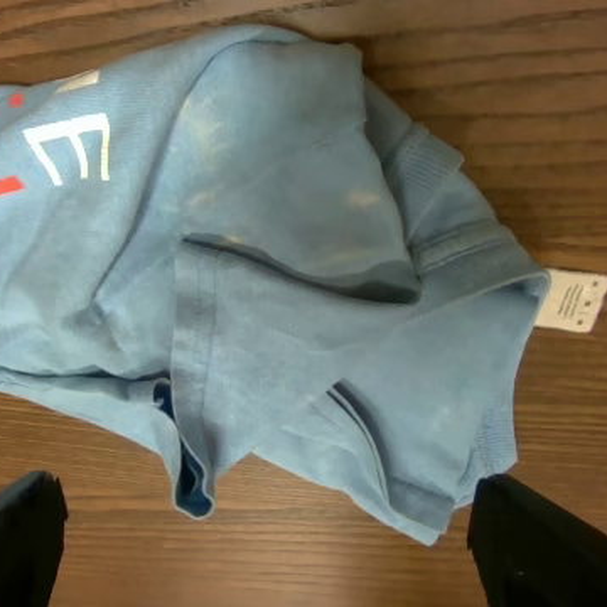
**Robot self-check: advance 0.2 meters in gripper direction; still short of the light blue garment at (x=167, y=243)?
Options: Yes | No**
No

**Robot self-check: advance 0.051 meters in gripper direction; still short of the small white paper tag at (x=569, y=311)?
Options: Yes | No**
Yes

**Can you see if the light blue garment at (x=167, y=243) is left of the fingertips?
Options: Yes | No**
Yes

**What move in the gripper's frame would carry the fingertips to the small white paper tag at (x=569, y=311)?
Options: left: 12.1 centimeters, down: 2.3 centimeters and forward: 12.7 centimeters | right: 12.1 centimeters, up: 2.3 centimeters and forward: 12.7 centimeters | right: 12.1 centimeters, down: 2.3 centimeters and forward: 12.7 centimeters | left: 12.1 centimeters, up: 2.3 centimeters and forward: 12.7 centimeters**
right: 12.1 centimeters, down: 2.3 centimeters and forward: 12.7 centimeters

